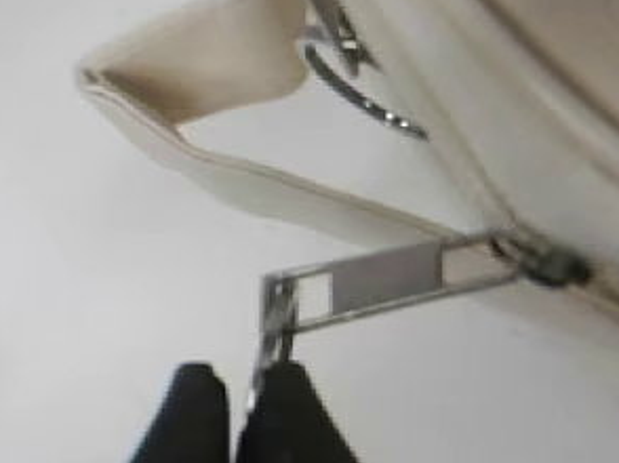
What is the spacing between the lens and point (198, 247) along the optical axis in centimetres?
25.8

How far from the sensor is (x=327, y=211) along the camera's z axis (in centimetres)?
24.4

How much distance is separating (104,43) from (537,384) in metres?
0.15

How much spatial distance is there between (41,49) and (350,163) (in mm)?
101

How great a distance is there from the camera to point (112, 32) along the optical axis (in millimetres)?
284

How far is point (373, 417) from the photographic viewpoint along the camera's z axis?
0.23 meters

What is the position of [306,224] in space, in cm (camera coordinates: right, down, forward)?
(-0.1, -0.2, 24.9)

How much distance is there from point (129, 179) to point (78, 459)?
2.87 inches

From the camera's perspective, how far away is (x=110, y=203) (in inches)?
10.64

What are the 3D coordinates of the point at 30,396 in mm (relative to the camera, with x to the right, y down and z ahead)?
(-72, 43, 264)

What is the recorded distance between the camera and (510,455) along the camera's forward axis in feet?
0.73

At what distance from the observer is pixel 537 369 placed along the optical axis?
225 mm

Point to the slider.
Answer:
(550, 266)

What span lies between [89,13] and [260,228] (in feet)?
0.28

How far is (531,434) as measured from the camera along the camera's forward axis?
22.3cm
